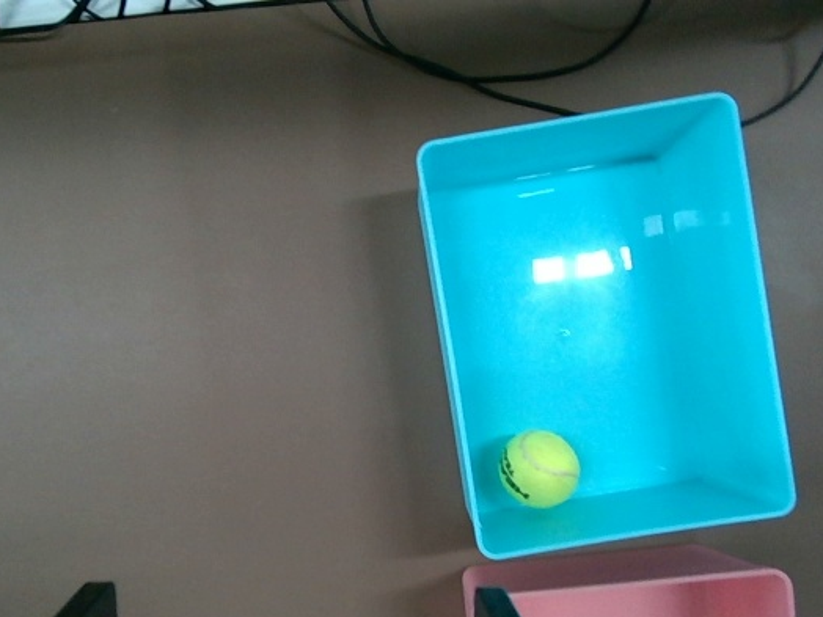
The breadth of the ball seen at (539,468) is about 65 mm.
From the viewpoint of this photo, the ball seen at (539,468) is 499 mm away.
